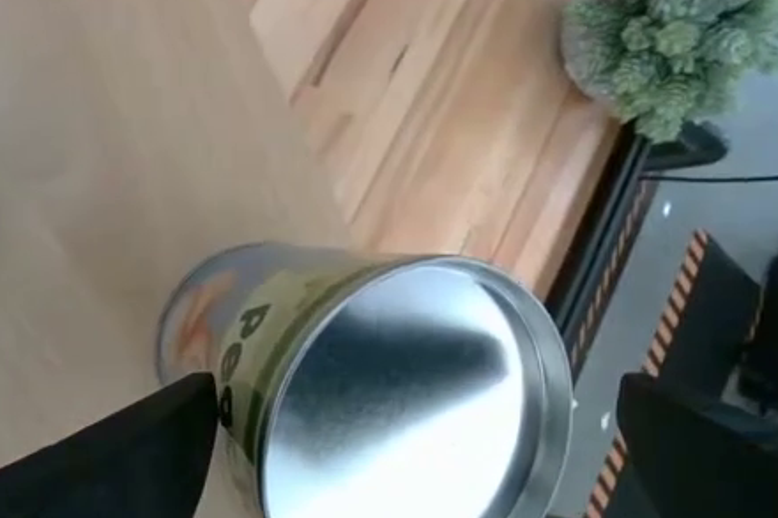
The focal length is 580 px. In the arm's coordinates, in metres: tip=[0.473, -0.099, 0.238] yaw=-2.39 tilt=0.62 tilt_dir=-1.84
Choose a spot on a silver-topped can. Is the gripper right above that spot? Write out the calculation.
Silver-topped can: pixel (404, 437)
Going straight down, the gripper lands at: (402, 386)
Gap right in the image ~ 0.002 m
Gap up in the image ~ -0.011 m
Image right, in the arm's axes = (cos(yaw), sin(yaw)) = (cos(-2.39), sin(-2.39)) = (-0.731, -0.683)
Image up, in the arm's axes = (-sin(yaw), cos(yaw)) = (0.683, -0.731)
Move = gap right * image right + gap up * image up = 0.002 * (-0.731, -0.683) + (-0.011) * (0.683, -0.731) = (-0.009, 0.007) m
Goal = tip + move = (0.473, -0.099) + (-0.009, 0.007) = (0.464, -0.092) m
Length of the move = sqrt((-0.009)**2 + 0.007**2) = 0.011 m
Lined up (within 0.02 m)? 0.011 < 0.02, so yes
